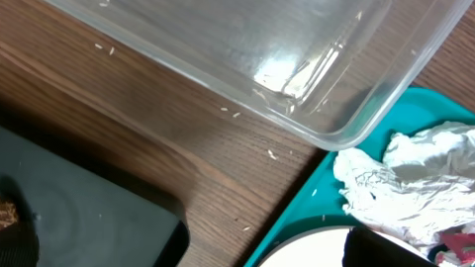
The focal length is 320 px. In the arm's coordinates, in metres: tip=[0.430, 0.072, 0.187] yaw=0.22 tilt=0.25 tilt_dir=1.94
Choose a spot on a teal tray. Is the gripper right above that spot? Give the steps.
Teal tray: pixel (423, 109)
Where the gripper would land: (199, 117)
Offset right in the picture ≈ 0.187 m
Offset up in the picture ≈ 0.012 m
Picture right, in the arm's axes = (cos(yaw), sin(yaw)) = (cos(0.22), sin(0.22)) = (0.976, 0.218)
Picture up, in the arm's axes = (-sin(yaw), cos(yaw)) = (-0.218, 0.976)
Move = offset right × picture right + offset up × picture up = 0.187 × (0.976, 0.218) + 0.012 × (-0.218, 0.976) = (0.180, 0.052) m
Target = tip + move = (0.430, 0.072) + (0.180, 0.052) = (0.610, 0.124) m
Length of the move = √(0.180² + 0.052²) = 0.187 m
Lined up (within 0.02 m)? 0.187 ≥ 0.02, so no
